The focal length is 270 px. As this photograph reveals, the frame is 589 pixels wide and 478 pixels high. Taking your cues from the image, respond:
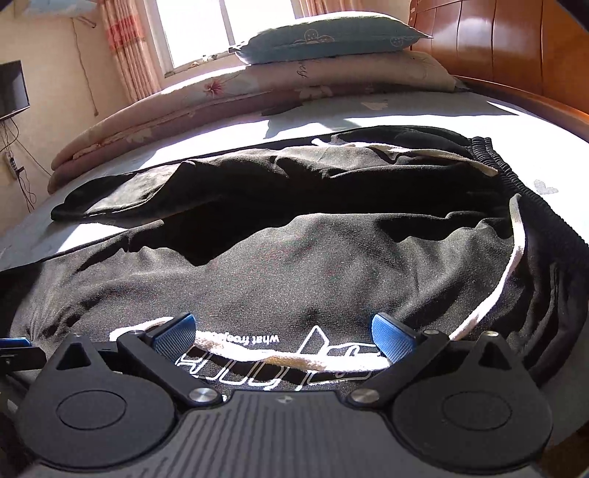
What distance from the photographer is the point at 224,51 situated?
6.605 ft

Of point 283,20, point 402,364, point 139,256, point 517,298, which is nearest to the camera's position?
point 402,364

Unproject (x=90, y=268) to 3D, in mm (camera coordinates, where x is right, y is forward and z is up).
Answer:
(-232, 265, -18)

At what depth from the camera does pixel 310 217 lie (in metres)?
0.229

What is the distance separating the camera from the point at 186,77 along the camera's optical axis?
82.02 inches

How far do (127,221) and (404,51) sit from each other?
1.095 m

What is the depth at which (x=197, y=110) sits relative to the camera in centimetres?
91.4

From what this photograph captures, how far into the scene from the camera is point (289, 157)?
27.3 centimetres

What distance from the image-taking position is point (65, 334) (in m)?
0.189

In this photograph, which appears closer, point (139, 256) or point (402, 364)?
point (402, 364)

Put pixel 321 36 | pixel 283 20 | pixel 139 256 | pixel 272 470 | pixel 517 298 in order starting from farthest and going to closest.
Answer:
pixel 283 20, pixel 321 36, pixel 139 256, pixel 517 298, pixel 272 470

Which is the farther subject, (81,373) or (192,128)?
(192,128)

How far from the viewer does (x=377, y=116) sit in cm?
50.9

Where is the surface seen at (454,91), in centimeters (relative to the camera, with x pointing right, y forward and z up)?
(63.7, 75.7, 61.3)

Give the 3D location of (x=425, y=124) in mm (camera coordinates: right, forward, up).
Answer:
(259, 424, 240)

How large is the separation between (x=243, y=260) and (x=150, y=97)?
1.103 meters

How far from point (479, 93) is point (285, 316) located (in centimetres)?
112.4

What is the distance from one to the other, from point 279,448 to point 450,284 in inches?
5.35

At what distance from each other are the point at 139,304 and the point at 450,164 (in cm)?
30.6

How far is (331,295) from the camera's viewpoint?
0.167m

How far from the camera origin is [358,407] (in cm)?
5.4

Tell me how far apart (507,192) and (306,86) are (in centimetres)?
87.5

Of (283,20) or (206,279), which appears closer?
(206,279)
